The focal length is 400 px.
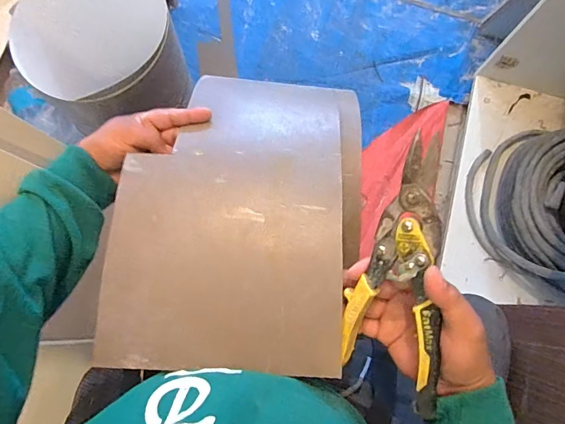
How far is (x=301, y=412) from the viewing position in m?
0.323

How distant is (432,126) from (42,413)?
116.1 centimetres

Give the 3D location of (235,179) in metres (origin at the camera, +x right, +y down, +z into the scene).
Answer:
(-0.050, -0.034, 0.426)

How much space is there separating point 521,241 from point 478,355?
0.783 meters

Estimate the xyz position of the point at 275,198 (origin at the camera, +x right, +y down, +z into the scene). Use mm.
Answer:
(-8, -14, 413)

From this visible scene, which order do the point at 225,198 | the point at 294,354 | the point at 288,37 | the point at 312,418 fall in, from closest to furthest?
the point at 312,418, the point at 294,354, the point at 225,198, the point at 288,37

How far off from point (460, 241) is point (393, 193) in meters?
0.232

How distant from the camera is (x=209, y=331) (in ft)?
1.247

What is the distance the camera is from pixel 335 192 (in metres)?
0.417

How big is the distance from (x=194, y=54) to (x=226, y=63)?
10.5 centimetres

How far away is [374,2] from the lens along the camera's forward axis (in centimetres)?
135.8

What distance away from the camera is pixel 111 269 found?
0.390 meters

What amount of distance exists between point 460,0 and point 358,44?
1.313 ft

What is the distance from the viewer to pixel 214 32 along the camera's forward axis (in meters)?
1.292

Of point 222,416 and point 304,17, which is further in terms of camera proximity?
point 304,17

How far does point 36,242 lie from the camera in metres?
0.385

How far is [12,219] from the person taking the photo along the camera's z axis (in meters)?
0.378

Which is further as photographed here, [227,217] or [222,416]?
[227,217]

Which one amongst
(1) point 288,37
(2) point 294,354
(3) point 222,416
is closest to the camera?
(3) point 222,416

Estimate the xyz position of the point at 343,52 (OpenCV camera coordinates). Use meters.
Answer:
(0.195, -0.514, 1.304)

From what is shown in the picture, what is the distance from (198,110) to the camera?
47.0cm

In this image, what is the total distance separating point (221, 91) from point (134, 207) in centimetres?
19.6

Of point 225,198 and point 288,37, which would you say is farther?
point 288,37
